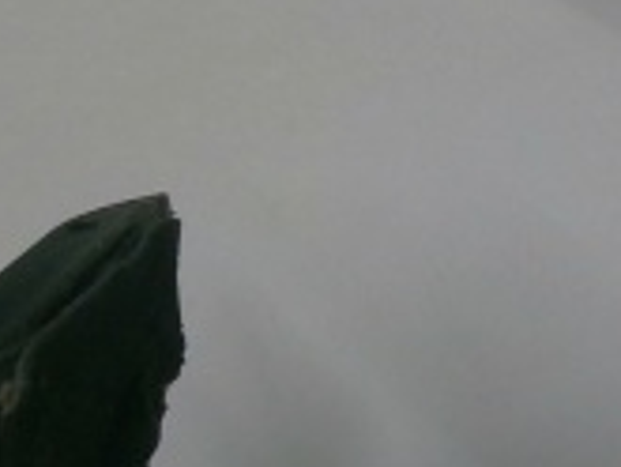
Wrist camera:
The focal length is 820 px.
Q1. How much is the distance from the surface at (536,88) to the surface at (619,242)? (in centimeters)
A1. approx. 5.2cm

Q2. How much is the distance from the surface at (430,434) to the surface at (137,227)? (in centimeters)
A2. approx. 7.8cm

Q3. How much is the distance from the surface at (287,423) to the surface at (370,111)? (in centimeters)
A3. approx. 8.3cm

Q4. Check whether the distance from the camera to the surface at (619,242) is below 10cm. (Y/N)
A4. N

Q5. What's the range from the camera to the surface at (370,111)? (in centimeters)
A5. approx. 20.0cm

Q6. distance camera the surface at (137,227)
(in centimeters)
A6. approx. 8.7cm

